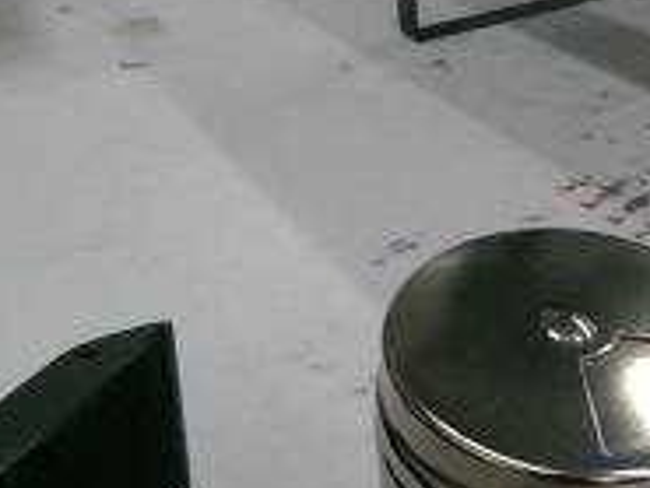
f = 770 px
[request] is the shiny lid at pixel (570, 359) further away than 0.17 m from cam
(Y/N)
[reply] N
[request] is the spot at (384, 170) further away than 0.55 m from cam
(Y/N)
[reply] N
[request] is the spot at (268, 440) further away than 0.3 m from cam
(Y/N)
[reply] N
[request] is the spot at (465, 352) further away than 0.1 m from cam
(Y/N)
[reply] N
